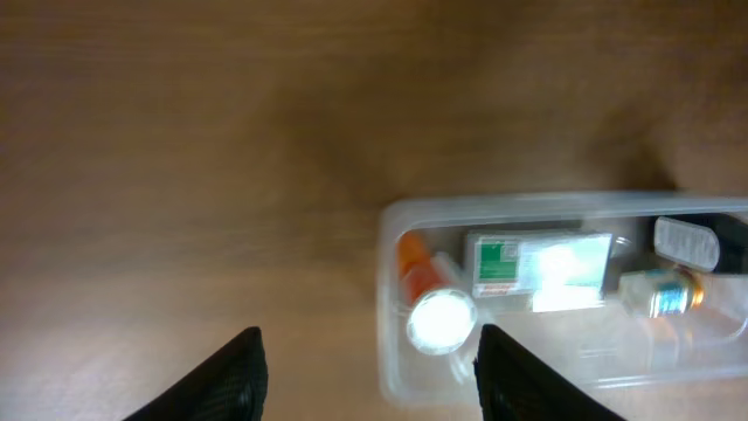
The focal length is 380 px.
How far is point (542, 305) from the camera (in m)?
0.369
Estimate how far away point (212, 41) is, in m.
0.291
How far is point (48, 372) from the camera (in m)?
0.332
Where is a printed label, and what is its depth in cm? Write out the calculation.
Pixel: (686, 243)
Edge pixels: (680, 263), (692, 223)
Size in pixels = sqrt((692 - 680)^2 + (263 - 223)^2) = 42 px
Real size ≈ 3.6 cm
Distance = focal length * real size / size in pixels = 380 * 3.6 / 42 = 32.6 cm
